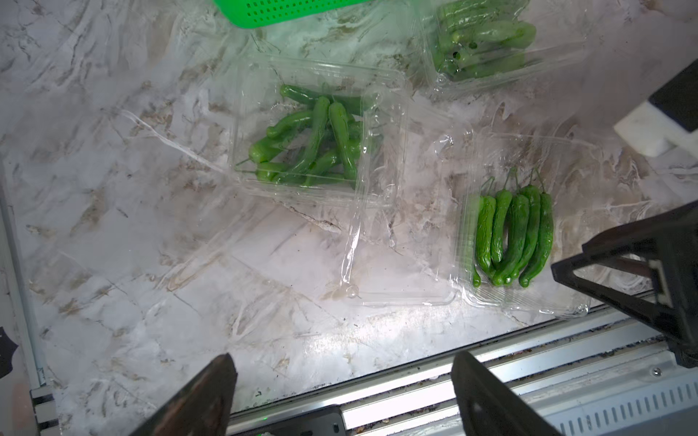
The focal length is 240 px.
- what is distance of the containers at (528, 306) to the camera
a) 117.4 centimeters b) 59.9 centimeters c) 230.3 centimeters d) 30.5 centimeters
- d
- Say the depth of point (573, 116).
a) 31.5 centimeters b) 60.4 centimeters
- a
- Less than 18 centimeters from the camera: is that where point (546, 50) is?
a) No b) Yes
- a
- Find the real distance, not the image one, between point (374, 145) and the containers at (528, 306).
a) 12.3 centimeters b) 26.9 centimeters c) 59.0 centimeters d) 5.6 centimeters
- b
